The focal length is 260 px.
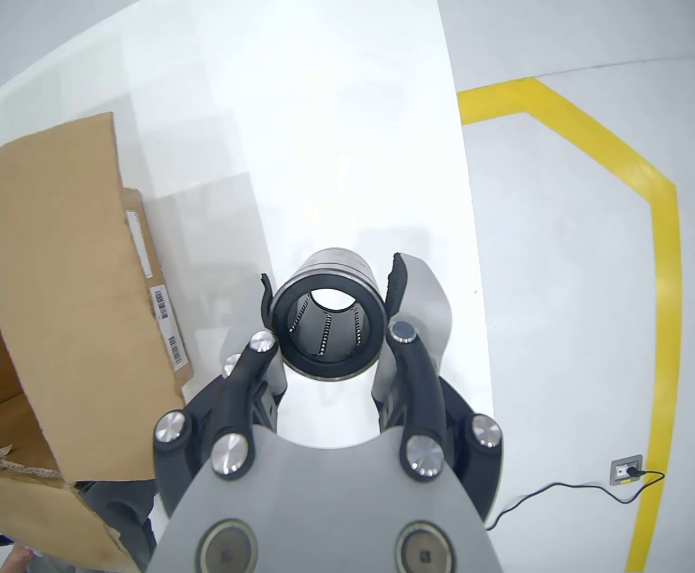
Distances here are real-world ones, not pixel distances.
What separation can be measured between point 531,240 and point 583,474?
0.909m

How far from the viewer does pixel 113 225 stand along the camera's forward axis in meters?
0.133

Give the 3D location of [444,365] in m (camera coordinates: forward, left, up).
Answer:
(0.274, -0.116, -0.098)

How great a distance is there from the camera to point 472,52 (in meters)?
0.699

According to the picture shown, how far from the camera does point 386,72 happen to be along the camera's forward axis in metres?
0.231

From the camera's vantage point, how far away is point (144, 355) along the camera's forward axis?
0.144 meters

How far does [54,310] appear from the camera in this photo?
0.462 ft

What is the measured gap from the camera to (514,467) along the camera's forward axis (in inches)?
34.62

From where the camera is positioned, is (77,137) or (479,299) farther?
(479,299)

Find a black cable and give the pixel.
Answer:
[572,486]

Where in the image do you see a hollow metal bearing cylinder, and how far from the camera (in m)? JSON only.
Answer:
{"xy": [326, 325], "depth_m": 0.138}

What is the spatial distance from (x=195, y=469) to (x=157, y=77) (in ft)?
1.194

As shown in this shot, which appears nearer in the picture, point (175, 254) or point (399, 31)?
point (399, 31)

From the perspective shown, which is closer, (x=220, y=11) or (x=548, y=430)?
(x=220, y=11)

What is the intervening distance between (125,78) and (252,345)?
366 millimetres

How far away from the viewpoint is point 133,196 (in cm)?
28.1

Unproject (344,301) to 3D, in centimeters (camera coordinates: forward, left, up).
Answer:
(27.8, -0.8, -2.8)

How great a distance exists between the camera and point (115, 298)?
0.452 ft

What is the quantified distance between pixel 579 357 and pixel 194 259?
3.669ft
